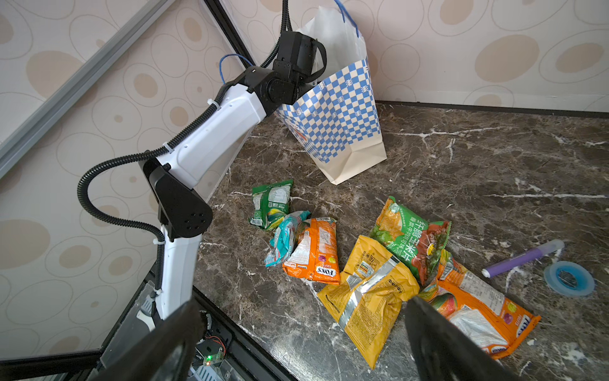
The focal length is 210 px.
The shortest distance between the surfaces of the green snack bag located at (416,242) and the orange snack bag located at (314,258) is 7.7 centimetres.
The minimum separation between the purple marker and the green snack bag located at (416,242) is 6.7 centimetres.
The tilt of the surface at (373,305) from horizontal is 17 deg.
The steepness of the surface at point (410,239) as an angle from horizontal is 8 deg.
